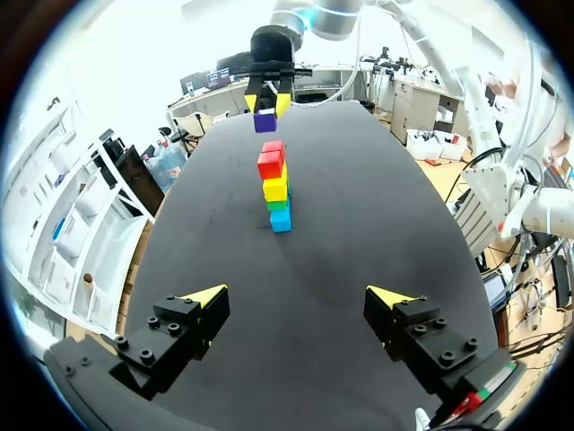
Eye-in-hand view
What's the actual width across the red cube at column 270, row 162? 3.4cm
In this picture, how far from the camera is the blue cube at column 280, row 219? 30.1cm
